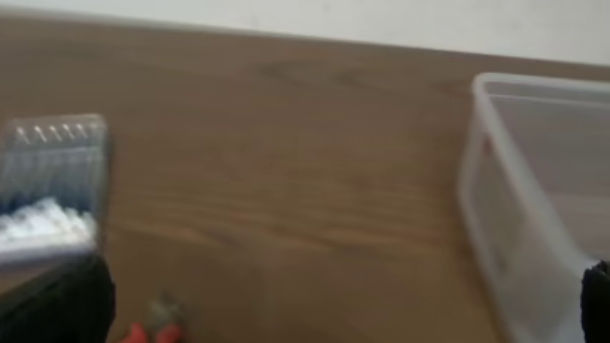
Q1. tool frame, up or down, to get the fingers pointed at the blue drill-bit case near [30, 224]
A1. Down.

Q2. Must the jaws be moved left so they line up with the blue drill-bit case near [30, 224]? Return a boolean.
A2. true

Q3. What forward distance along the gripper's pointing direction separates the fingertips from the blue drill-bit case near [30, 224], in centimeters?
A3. 16.9 cm.

